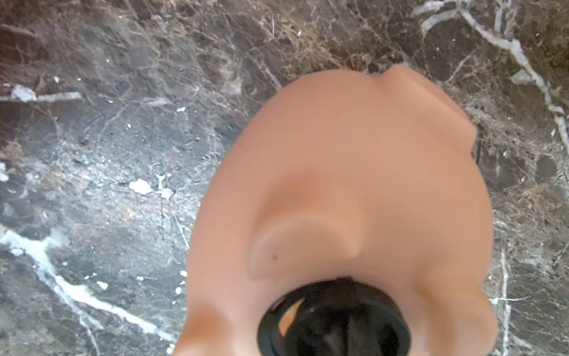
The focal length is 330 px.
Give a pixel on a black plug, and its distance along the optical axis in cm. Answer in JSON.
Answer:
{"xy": [269, 338], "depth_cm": 10.2}

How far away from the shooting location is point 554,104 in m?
0.171

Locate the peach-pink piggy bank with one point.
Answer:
[337,177]

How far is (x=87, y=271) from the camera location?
206 millimetres

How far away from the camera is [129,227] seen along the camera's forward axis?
0.650 ft

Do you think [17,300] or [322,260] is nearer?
[322,260]

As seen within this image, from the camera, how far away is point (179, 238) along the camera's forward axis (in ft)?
0.655

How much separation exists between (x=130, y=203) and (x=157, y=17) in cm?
9.0

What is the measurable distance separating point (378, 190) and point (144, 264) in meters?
0.160

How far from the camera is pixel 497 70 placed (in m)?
0.166

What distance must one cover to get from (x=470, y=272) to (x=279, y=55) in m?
0.128

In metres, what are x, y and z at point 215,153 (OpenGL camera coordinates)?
(-0.035, 0.013, -0.185)

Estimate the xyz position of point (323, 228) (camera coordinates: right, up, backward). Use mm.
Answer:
(10, -11, -78)

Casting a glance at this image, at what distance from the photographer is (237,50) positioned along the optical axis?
168 mm

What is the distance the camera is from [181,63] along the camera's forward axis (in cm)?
17.1

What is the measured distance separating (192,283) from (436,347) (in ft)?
0.250

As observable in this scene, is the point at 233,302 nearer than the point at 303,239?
No

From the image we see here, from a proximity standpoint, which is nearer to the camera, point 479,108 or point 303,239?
point 303,239

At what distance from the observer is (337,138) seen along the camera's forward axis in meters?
0.092
